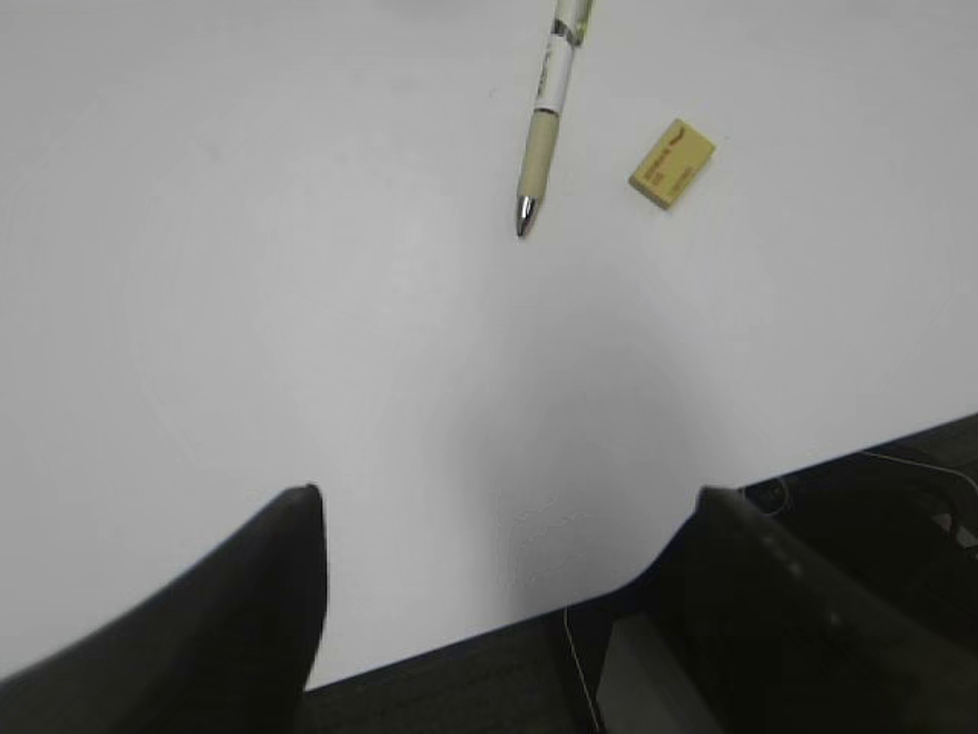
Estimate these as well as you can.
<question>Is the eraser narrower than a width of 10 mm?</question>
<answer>no</answer>
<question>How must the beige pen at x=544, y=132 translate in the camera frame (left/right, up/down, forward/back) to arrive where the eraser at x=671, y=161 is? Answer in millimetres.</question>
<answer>right 49 mm, down 14 mm and back 8 mm</answer>
